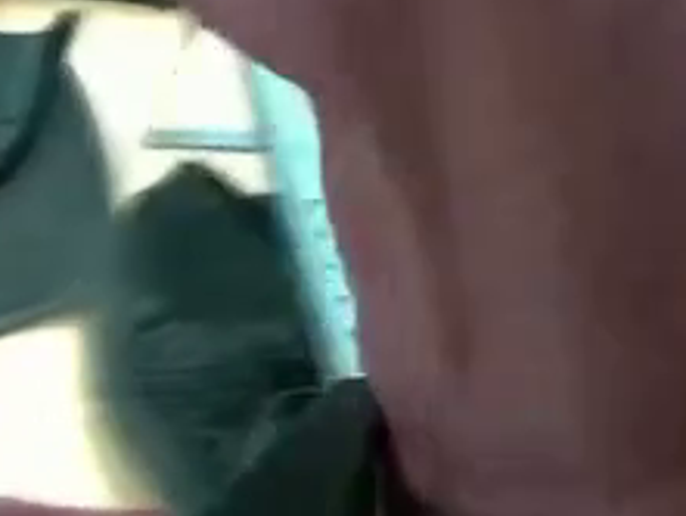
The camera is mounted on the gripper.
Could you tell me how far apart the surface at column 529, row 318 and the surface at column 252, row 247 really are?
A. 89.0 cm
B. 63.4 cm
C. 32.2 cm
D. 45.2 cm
D
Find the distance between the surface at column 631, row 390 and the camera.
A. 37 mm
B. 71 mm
B
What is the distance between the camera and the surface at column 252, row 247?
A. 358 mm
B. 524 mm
B
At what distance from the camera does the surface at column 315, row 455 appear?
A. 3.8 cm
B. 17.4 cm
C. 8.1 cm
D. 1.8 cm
C
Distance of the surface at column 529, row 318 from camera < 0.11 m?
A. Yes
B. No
A
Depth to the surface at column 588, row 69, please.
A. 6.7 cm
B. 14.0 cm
A
